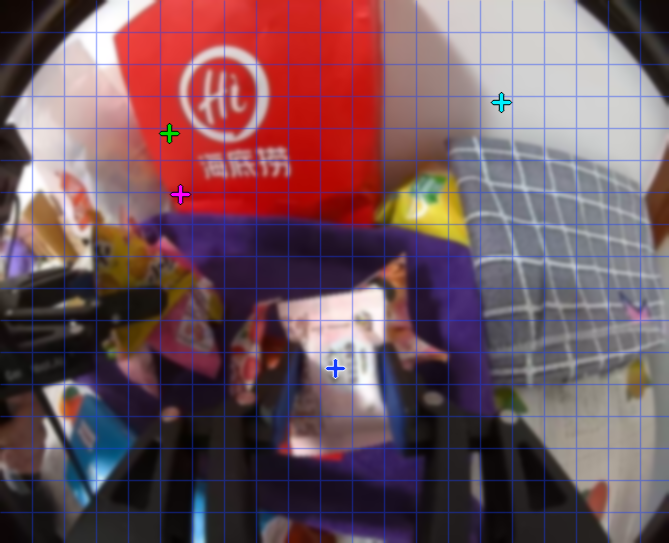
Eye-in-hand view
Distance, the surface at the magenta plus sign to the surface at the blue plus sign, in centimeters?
25.2
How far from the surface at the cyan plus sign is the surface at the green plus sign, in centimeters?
33.2
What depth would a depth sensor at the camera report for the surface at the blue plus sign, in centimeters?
10.8
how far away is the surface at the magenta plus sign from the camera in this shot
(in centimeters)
23.1
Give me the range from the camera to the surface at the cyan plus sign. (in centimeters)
18.1
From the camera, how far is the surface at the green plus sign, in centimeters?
16.7
